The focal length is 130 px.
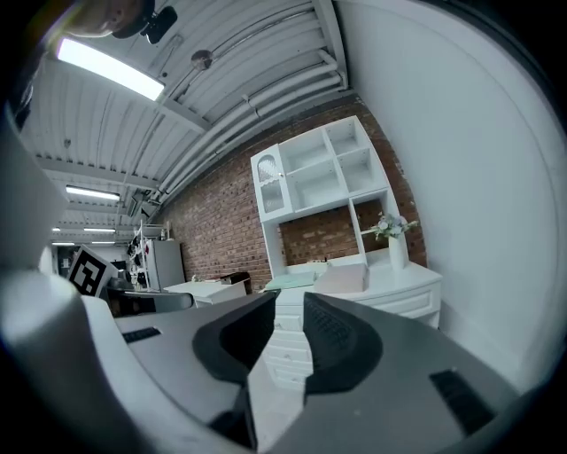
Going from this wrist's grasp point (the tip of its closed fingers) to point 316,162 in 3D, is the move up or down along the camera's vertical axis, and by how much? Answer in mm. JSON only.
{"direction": "up", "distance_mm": 554}

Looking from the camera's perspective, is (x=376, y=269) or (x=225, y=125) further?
(x=225, y=125)

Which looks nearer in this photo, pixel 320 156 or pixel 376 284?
pixel 376 284

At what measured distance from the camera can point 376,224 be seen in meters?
1.014

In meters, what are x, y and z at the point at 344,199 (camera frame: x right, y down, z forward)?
(0.394, -0.202, 0.874)

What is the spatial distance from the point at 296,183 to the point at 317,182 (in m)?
0.197

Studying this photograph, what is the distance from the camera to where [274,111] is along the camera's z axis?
51.30 inches

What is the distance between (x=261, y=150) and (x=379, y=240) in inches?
64.33

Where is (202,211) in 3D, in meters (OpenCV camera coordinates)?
(-1.369, -0.271, 1.943)

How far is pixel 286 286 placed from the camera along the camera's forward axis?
2.676 feet

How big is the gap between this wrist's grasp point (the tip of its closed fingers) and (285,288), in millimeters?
783

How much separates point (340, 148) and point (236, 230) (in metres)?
1.471

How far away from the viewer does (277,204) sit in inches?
41.51

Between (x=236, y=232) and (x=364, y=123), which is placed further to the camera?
(x=236, y=232)

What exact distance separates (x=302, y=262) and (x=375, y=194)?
863 millimetres

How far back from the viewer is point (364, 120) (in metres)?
1.045

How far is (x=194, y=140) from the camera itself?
64.22 inches

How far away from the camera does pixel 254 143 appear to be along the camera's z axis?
1577 mm

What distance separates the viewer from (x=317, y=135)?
1004mm

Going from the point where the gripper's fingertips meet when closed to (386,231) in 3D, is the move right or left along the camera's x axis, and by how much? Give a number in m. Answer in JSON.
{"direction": "right", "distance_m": 0.550}

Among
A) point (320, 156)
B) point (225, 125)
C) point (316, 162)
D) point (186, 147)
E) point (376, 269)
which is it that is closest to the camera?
point (376, 269)

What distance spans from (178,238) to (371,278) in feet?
10.292

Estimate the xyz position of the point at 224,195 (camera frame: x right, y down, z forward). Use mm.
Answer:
(-874, -457, 1739)

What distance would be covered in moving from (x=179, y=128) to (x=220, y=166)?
851mm

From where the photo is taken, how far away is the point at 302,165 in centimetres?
120.3

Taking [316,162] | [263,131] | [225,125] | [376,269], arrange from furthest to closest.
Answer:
[263,131] > [225,125] > [316,162] > [376,269]

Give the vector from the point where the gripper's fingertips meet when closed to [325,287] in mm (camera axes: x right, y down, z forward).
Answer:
(199, 244, 516)
